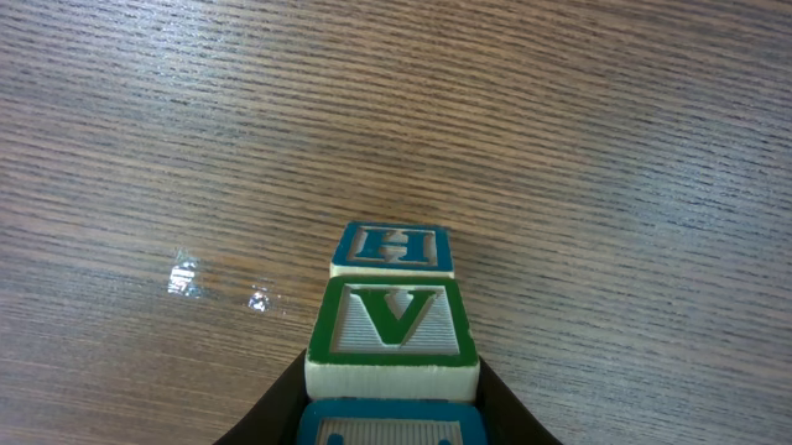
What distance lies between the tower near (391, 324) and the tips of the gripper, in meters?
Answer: 0.021 m
